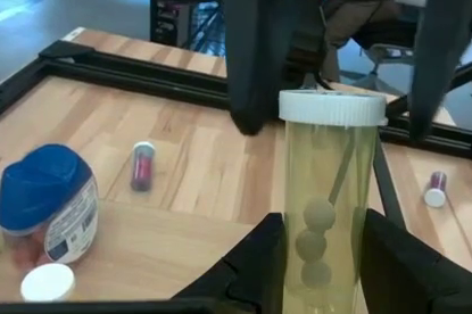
Does a leftward nudge carry the red-filled vial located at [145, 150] away from the centre or toward the centre of the image? Answer: Away from the centre
Viewed from the camera, which direction does the red-filled vial move if it trades places with the white cap located at [326, 108]: left or right? Answer: Right
Using a heat-style depth colormap where near is light and far is dark, would the red-filled vial or the white cap located at [326, 108] be the darker patch? Answer the white cap located at [326, 108] or the red-filled vial. Answer: The red-filled vial
Which half, top or bottom, does the white cap located at [326, 108] occupy after the frame is given a three-quarter turn anticlockwise? Answer: Bottom
